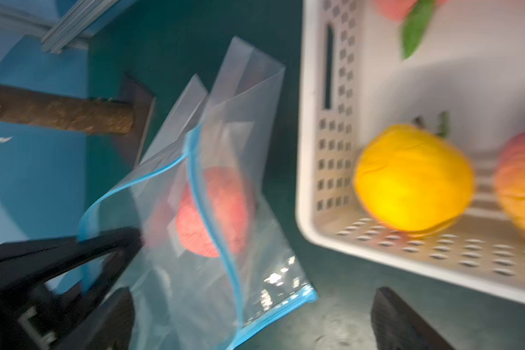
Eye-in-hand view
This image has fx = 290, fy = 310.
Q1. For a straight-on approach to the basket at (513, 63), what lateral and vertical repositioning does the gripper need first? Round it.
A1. 19 cm right, 5 cm up

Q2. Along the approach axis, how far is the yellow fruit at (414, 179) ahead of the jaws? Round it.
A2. 9 cm

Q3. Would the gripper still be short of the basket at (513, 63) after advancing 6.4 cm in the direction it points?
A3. yes

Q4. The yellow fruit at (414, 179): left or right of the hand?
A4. right

